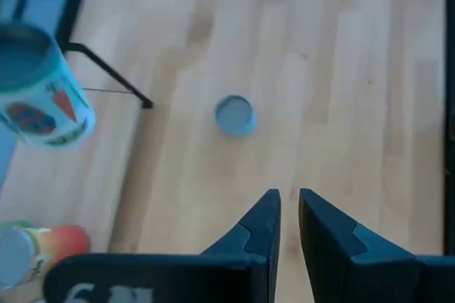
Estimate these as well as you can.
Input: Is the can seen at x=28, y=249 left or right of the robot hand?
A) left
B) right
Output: A
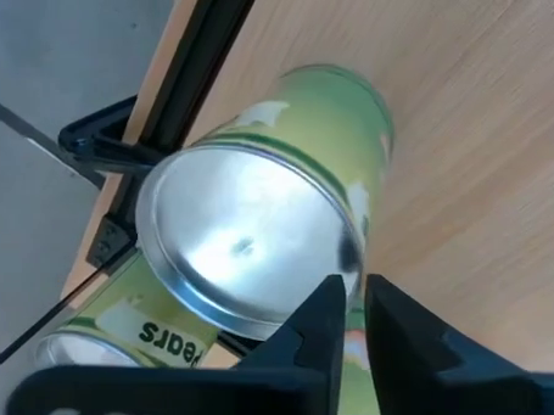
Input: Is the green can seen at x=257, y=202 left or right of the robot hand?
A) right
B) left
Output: B
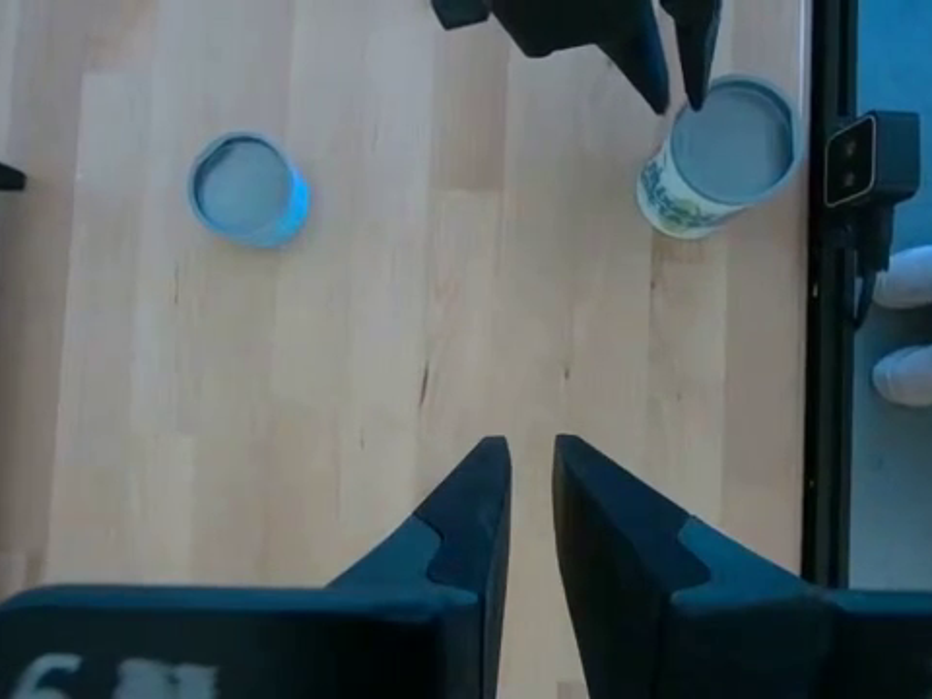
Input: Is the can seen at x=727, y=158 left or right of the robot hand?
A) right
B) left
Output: A
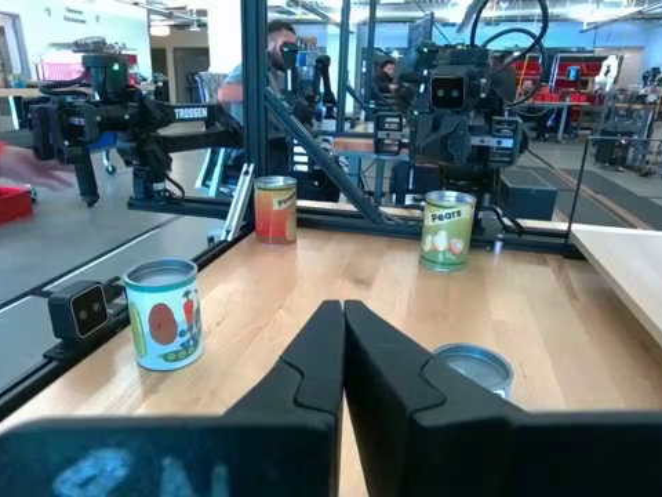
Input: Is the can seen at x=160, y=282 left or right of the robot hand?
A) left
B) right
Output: A
